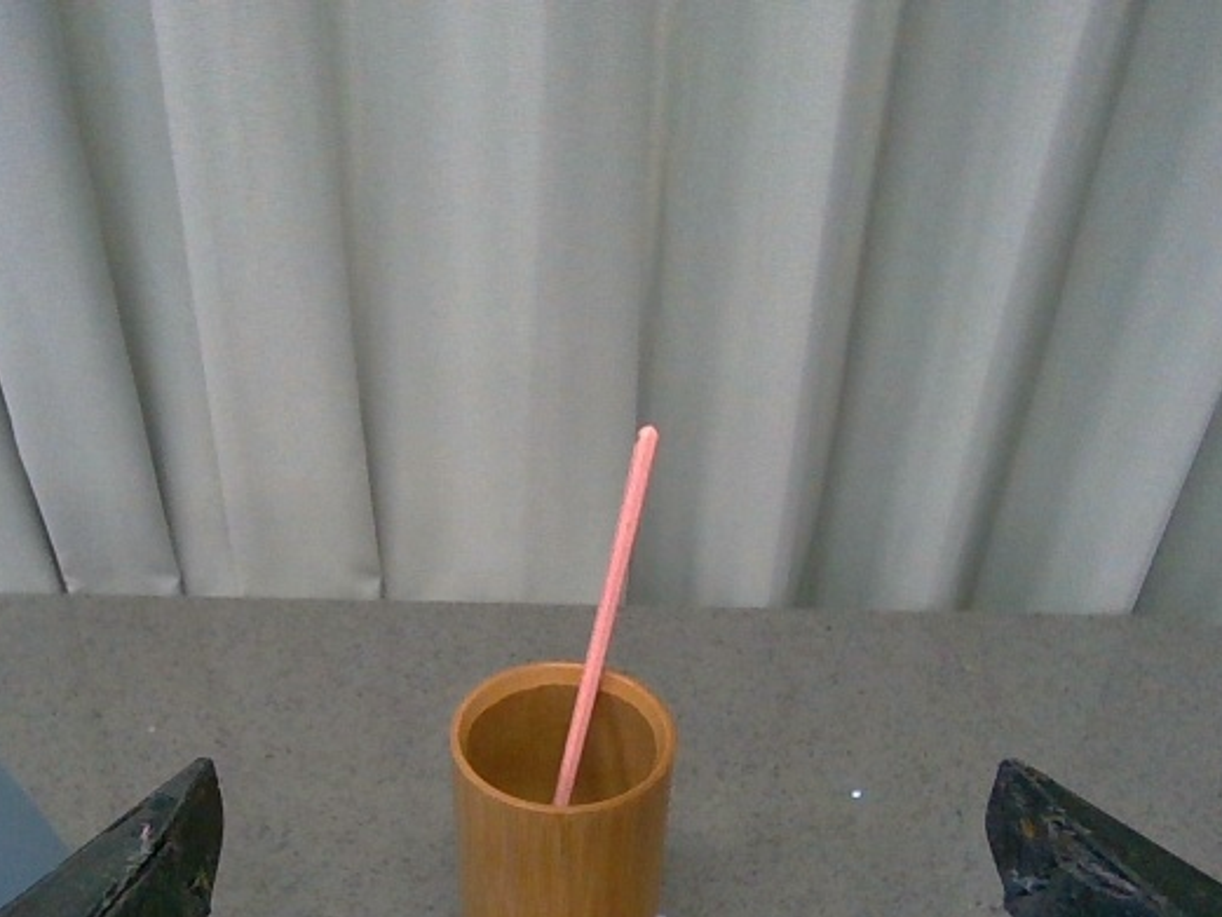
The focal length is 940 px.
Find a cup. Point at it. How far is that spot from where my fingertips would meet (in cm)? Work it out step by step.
Where the fingertips would meet: pixel (582, 783), depth ≈ 10.0 cm
Cup: pixel (559, 880), depth ≈ 32.3 cm
Ahead = object depth − fingertip depth = 32.3 − 10.0 = 22.3 cm
Right of the fingertips ≈ 0.9 cm
Down from the fingertips ≈ 8.4 cm
Straight-line distance = √(ahead² + right² + down²) = √(22.3² + 0.9² + 8.4²) = 23.8 cm
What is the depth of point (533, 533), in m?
0.62
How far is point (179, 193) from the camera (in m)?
0.50
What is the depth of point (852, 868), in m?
0.45
